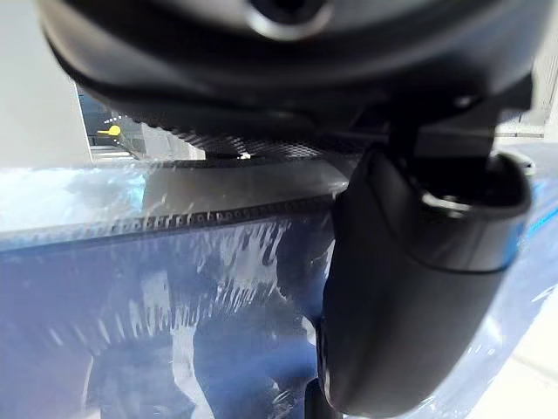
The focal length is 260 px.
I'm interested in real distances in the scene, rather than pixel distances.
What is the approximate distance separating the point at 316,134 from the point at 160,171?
0.199ft

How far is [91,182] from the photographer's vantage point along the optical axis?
0.278ft

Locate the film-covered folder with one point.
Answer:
[131,305]

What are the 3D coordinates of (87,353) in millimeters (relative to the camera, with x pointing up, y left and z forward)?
(-44, 68, 86)

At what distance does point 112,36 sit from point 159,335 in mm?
85

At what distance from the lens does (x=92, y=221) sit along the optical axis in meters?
0.072

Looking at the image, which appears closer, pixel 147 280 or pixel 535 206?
pixel 147 280

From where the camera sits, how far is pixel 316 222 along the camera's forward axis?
0.269 ft

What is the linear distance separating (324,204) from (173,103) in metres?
0.049

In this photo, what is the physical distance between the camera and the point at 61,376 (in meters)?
0.086

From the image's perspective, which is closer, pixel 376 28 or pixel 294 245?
pixel 376 28

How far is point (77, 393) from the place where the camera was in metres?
0.091

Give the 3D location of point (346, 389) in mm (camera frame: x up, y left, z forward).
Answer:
(-46, -16, 71)

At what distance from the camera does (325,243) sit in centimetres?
8.7

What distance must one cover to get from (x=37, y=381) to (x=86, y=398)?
0.70 inches

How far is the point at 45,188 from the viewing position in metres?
0.080

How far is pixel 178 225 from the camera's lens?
0.074 metres
